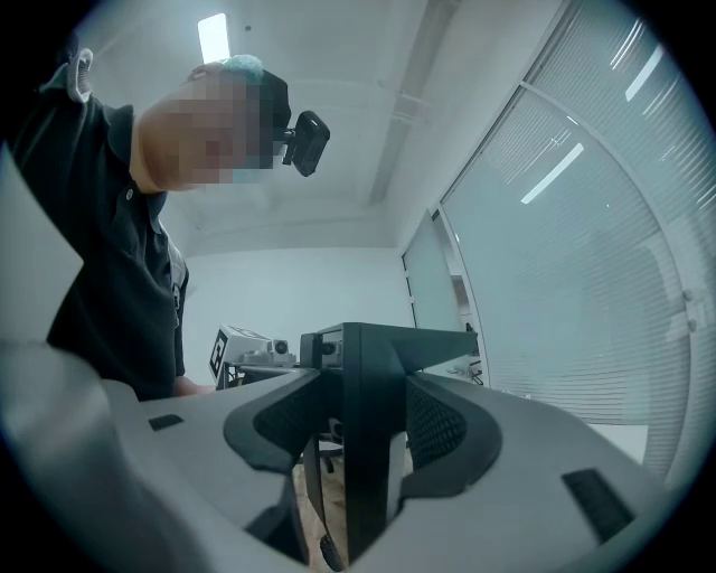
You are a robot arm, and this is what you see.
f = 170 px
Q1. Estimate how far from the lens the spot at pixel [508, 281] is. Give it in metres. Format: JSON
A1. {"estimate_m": 0.764}

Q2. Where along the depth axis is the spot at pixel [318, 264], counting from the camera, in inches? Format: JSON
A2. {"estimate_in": 82.0}

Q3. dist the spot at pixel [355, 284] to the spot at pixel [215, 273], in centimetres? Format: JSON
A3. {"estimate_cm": 199.2}

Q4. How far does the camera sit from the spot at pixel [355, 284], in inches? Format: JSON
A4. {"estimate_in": 79.7}

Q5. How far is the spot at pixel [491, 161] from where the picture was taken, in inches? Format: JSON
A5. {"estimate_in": 28.2}

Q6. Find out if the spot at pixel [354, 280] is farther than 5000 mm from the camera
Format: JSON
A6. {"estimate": false}

